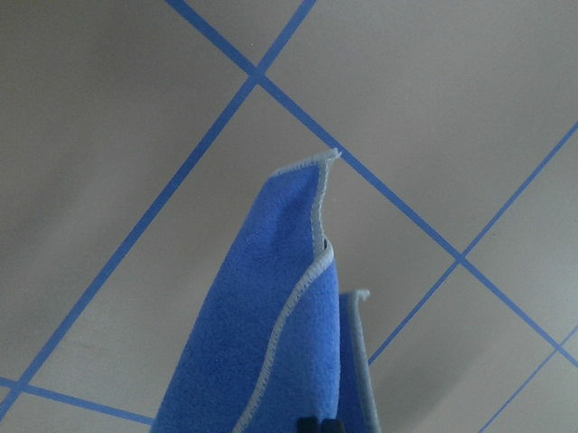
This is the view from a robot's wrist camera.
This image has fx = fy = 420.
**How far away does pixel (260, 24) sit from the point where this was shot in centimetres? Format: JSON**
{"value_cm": 37.4}

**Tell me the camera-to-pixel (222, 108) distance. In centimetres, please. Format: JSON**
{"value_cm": 39.2}

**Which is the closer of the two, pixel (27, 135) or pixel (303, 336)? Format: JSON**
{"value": "pixel (303, 336)"}

